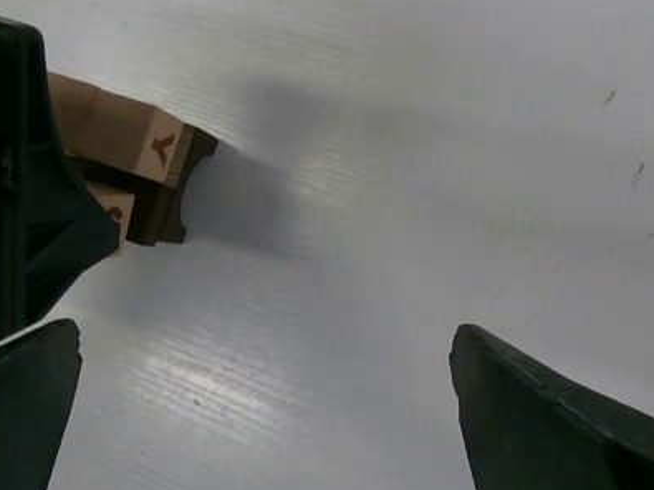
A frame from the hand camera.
the point at (146, 118) depth from viewpoint: 26.9 cm
the point at (269, 487) depth from viewpoint: 32.8 cm
the point at (466, 156) depth from viewpoint: 31.7 cm
the point at (70, 22) depth from viewpoint: 36.2 cm
the point at (245, 242) depth from viewpoint: 33.6 cm
